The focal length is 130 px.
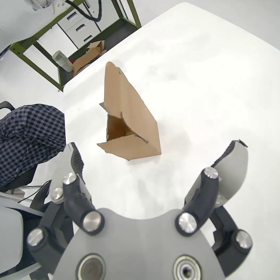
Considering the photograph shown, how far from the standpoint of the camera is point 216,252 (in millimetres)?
63

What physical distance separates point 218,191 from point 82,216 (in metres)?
0.074

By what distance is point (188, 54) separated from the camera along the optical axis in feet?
1.049

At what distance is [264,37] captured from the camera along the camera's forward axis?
79.3 centimetres

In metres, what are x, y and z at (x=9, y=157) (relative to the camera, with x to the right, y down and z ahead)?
(-0.634, 0.084, 0.597)

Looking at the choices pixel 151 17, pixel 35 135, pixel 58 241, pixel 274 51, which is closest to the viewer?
pixel 58 241

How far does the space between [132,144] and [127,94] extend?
77 millimetres

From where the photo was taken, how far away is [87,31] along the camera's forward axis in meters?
1.268

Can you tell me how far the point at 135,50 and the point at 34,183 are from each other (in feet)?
4.578

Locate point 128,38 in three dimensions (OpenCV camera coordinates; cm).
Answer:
(-4.8, -39.1, 45.9)

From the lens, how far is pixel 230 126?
0.227 metres

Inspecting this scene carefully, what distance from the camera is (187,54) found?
0.321m

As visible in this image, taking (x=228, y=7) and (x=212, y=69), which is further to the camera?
(x=228, y=7)

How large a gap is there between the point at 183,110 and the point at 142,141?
14.3 centimetres

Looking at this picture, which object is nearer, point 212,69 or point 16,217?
point 212,69

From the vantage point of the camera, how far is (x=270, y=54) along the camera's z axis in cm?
23.2

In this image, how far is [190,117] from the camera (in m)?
0.264
